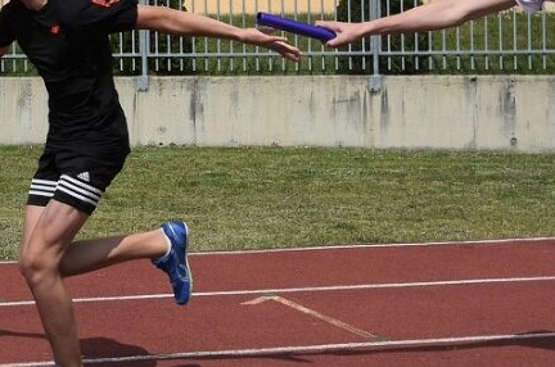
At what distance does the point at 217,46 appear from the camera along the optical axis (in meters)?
17.9

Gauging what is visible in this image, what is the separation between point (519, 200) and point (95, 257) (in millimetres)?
7105

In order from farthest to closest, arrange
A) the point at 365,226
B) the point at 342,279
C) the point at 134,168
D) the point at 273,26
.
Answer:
the point at 134,168
the point at 365,226
the point at 342,279
the point at 273,26

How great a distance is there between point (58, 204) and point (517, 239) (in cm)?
552

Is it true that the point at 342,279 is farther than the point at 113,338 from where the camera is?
Yes

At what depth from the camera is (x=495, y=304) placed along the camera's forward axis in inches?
344

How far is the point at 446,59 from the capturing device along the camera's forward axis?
1740 cm

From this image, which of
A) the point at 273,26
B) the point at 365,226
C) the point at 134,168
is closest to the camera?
the point at 273,26

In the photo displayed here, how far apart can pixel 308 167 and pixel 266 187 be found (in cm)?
145

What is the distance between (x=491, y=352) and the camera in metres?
7.38

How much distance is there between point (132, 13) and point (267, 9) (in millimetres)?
11204

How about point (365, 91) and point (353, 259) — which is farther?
point (365, 91)

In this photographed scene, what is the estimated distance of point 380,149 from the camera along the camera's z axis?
56.2ft

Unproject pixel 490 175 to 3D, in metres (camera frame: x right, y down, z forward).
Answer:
(2.07, -0.08, 14.83)

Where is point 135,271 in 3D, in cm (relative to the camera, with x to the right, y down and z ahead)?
(-93, 58, 1009)

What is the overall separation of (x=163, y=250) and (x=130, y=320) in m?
1.56

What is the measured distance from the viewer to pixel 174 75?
18.0m

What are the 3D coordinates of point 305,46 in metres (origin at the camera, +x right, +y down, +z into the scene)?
(0.33, -1.63, 18.18)

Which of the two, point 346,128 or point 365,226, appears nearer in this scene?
point 365,226

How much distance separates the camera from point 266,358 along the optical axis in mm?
7290

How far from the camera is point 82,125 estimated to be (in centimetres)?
653

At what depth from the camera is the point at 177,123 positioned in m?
17.6

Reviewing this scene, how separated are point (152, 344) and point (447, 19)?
2339 mm
